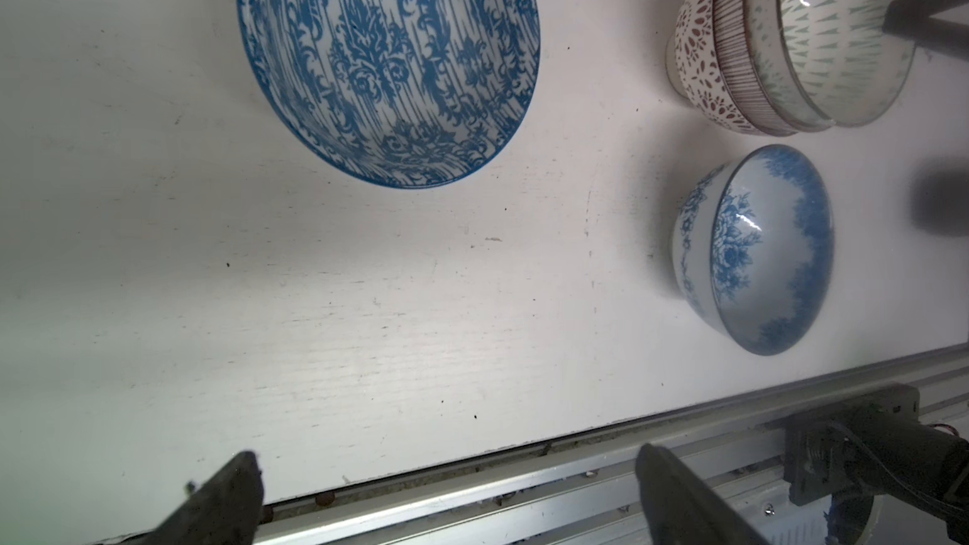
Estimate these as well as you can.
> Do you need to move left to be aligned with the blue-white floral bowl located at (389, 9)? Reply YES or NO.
YES
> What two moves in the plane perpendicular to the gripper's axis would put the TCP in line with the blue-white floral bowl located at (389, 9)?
3.2 centimetres to the left, 8.4 centimetres up
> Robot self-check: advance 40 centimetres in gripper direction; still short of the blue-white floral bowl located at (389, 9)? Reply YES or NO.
NO
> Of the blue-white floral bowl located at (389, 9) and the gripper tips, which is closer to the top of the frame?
the blue-white floral bowl located at (389, 9)
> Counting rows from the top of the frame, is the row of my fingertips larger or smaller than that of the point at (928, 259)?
larger
